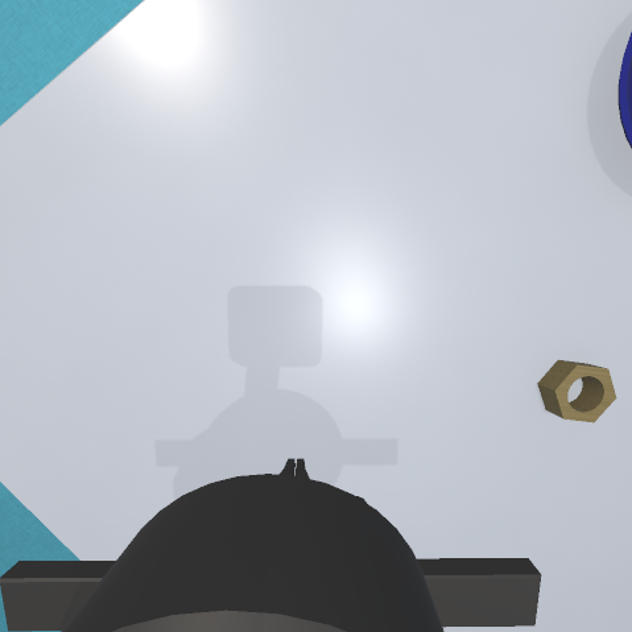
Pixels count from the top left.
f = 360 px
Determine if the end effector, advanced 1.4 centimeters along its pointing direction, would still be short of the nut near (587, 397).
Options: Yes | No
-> Yes
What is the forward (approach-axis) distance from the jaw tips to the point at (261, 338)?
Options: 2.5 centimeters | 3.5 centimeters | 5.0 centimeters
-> 3.5 centimeters
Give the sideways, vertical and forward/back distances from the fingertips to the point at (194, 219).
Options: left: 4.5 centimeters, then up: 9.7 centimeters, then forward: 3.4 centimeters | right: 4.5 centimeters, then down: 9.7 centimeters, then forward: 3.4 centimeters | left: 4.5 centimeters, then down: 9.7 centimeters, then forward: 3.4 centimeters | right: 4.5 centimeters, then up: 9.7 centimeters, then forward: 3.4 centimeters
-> left: 4.5 centimeters, then up: 9.7 centimeters, then forward: 3.4 centimeters
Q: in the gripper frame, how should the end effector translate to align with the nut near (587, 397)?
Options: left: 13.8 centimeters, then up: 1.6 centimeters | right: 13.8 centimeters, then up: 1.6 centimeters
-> right: 13.8 centimeters, then up: 1.6 centimeters
